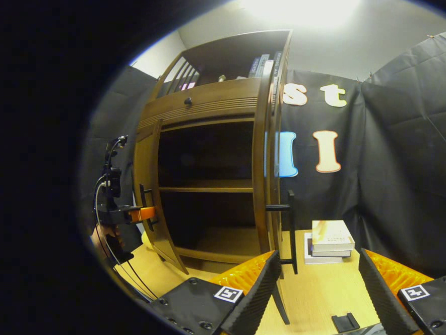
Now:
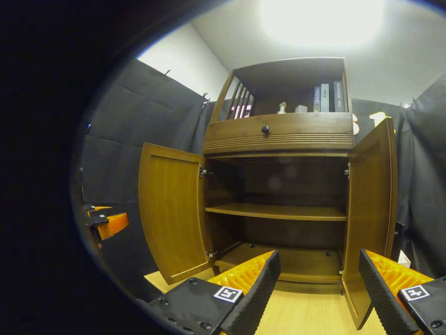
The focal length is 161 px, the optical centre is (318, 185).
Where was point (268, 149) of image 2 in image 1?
[189, 120]
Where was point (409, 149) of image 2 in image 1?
[360, 122]
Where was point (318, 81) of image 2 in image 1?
[260, 53]
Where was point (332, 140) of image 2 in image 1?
[250, 105]
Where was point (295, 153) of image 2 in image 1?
[213, 121]
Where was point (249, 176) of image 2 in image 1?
[185, 153]
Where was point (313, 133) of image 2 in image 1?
[232, 99]
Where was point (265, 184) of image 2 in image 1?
[199, 160]
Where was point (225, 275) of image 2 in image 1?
on the gripper
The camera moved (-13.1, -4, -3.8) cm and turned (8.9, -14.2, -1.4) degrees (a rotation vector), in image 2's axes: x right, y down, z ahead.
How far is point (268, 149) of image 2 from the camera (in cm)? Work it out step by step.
In image 1: (189, 120)
Lens distortion: too large to triangulate
Depth ≈ 49.9 cm
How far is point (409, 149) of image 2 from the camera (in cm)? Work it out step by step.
In image 1: (360, 122)
Lens distortion: too large to triangulate
Depth ≈ 128.3 cm
